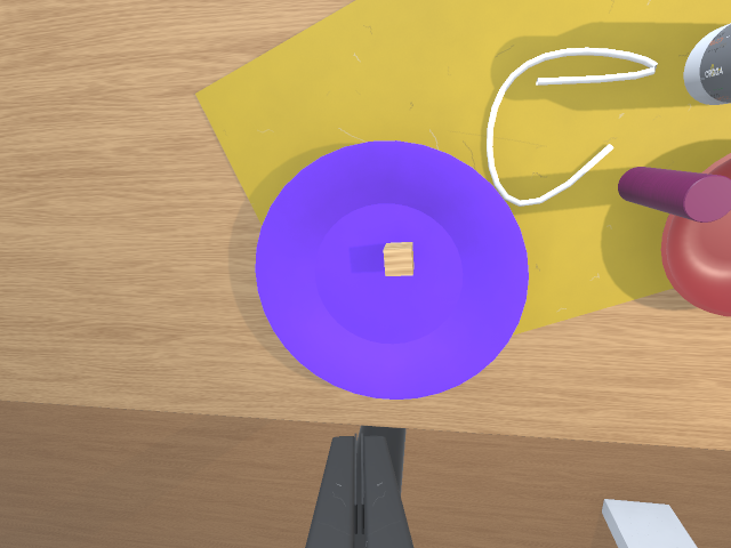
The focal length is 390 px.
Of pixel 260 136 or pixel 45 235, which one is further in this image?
pixel 45 235

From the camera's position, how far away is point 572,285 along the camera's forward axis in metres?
0.287

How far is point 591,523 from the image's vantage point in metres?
1.402

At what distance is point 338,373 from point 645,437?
0.260 meters

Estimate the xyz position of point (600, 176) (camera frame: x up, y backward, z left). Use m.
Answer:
(0.066, -0.261, -0.159)

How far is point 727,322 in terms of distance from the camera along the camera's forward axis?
28.0 cm

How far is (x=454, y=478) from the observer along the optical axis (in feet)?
4.700

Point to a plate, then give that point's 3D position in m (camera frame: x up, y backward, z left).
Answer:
(375, 312), at (-0.031, -0.314, -0.008)

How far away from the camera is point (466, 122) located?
263 millimetres

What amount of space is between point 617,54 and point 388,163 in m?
0.152

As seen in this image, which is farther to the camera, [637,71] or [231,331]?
[231,331]

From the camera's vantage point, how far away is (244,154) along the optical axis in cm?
29.3

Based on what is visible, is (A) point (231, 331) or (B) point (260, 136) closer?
(B) point (260, 136)

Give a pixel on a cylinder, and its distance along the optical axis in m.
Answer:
(677, 192), 0.198 m

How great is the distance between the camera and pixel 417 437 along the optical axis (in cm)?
139.9

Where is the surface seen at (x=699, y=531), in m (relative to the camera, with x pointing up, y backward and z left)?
(-0.896, -1.342, -1.162)

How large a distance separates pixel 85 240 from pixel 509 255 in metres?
0.357

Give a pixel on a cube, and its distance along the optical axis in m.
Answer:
(399, 259), 0.276 m

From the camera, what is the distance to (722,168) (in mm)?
237

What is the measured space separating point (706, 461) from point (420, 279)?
1.553 m
